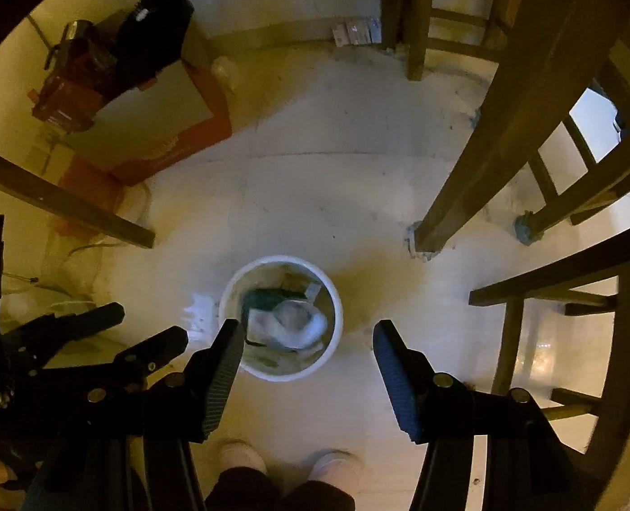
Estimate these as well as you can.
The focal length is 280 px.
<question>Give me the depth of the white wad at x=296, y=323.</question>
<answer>Roughly 39.3 centimeters</answer>
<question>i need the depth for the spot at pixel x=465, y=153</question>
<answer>Roughly 23.5 centimeters</answer>
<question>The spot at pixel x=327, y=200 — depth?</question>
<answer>Roughly 58.5 centimeters</answer>
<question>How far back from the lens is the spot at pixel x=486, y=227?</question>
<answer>Roughly 52.3 centimeters</answer>
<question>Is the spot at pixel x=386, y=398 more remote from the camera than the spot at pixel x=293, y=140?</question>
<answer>No</answer>
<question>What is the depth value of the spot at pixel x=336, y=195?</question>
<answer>Roughly 58.4 centimeters</answer>
